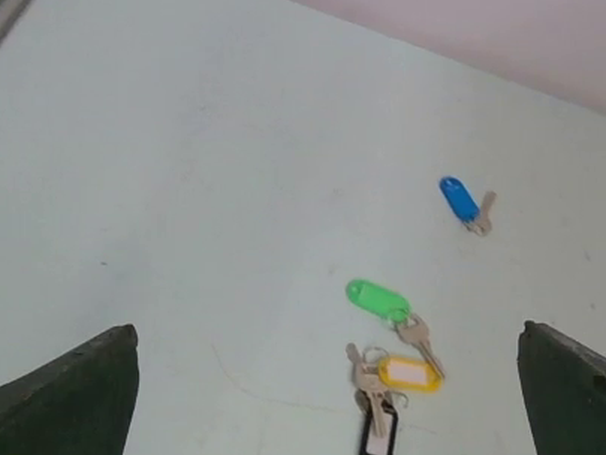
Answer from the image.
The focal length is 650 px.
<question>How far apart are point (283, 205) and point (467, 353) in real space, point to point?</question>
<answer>180 millimeters.</answer>
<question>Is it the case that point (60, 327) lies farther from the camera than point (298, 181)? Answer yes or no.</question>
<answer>No.</answer>
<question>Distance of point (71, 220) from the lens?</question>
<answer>455 millimeters.</answer>
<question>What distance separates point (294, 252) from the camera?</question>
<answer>485 millimeters.</answer>
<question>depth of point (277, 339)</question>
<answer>443 millimeters.</answer>
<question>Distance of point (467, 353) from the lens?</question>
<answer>471 millimeters.</answer>
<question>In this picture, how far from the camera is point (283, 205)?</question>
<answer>505 millimeters.</answer>
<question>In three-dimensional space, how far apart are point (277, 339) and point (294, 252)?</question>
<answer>73 millimeters.</answer>
